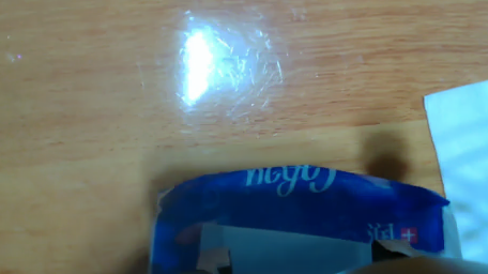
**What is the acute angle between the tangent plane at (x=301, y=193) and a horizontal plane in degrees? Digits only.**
13

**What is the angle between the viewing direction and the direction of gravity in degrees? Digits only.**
5

